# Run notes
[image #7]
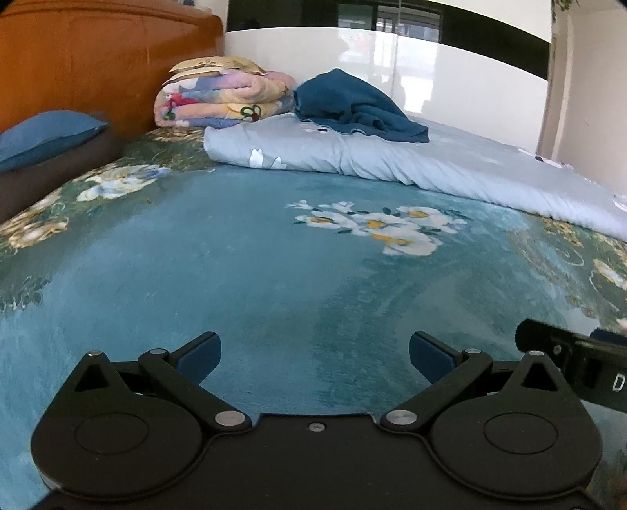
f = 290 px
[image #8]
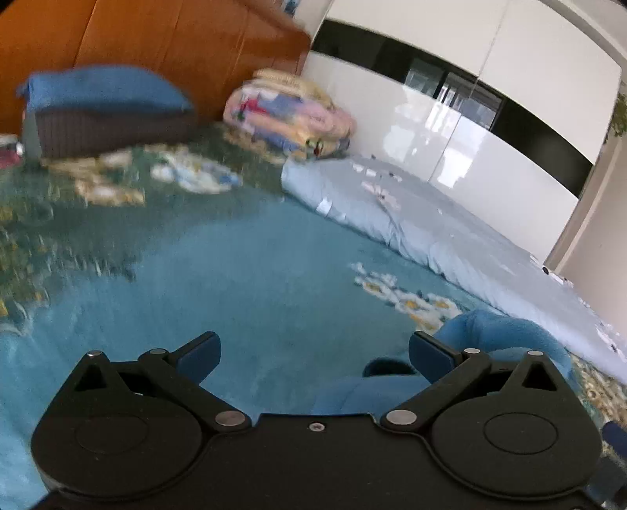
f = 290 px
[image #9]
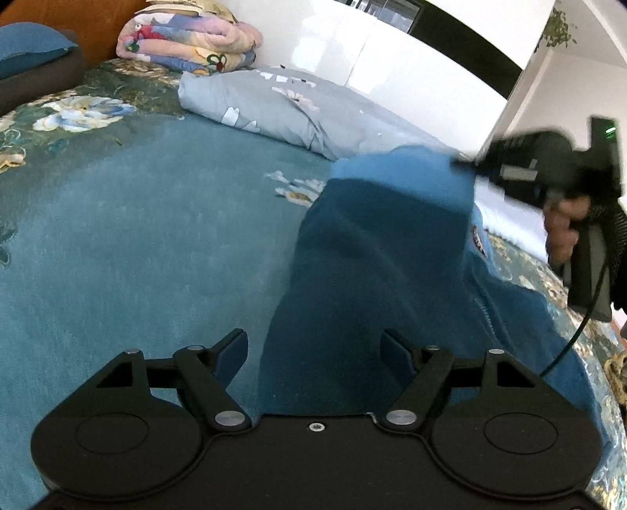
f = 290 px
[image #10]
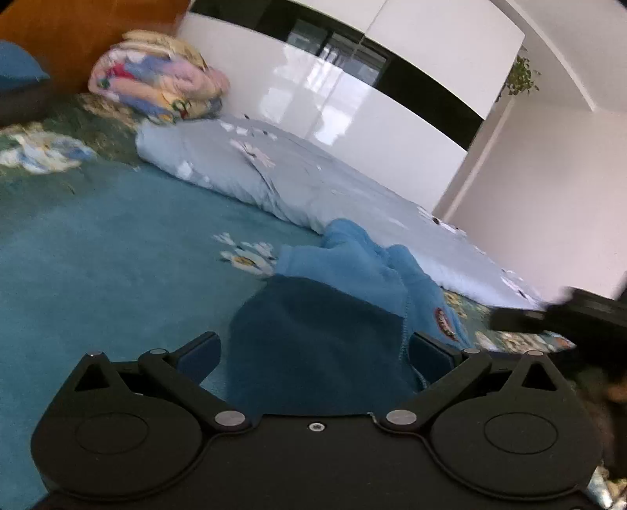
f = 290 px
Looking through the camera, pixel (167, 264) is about 257 mm away.
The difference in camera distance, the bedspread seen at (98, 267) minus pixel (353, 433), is 144 mm.
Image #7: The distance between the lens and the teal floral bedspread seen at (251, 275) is 235 mm.
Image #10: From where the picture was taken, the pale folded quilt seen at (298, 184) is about 515 mm away.
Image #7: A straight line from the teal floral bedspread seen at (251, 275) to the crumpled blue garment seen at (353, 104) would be 530 mm long.
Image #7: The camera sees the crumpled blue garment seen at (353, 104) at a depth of 593 mm.
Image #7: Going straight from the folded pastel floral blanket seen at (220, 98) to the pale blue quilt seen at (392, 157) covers 698 mm.
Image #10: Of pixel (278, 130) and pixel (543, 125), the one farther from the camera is pixel (543, 125).
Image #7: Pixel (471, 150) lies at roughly 642 mm from the camera.
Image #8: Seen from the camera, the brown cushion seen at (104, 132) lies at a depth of 399 mm.
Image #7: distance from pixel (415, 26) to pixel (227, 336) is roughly 1850 mm
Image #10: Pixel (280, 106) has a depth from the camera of 1538 mm.
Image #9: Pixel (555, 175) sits 163 mm from the camera.
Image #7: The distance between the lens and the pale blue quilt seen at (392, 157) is 444 mm.
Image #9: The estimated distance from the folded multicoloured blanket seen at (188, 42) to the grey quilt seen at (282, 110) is 577 mm.
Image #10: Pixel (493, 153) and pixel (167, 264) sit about 3667 mm from each other.
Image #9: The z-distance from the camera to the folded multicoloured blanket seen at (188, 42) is 648 mm.
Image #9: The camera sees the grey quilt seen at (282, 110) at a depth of 447 mm.
